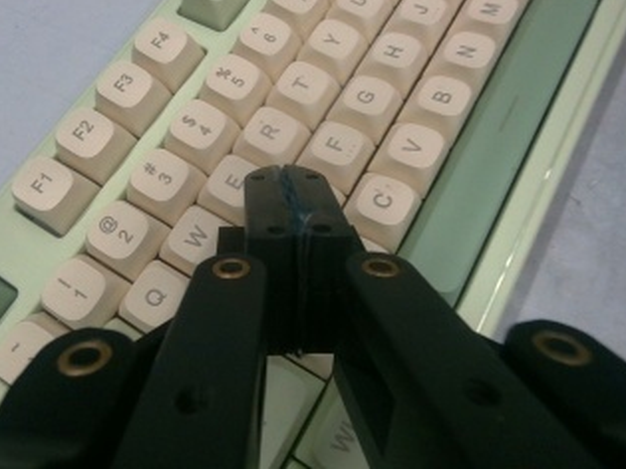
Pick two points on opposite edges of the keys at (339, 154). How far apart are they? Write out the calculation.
Real size ≈ 1.7 cm
Edge pixels: (312, 138), (363, 169)
Size in pixels = √((363 - 312)² + (169 - 138)²) = 60 px
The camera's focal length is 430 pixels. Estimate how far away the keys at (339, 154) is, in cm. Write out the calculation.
Depth = focal length · real size / size in pixels = 430 · 1.7 / 60 = 12.2 cm
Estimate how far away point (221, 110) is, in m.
0.129
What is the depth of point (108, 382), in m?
0.056
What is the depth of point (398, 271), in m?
0.076
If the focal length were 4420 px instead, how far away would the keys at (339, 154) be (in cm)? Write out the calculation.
Depth = focal length · real size / size in pixels = 4420 · 1.7 / 60 = 125.2 cm
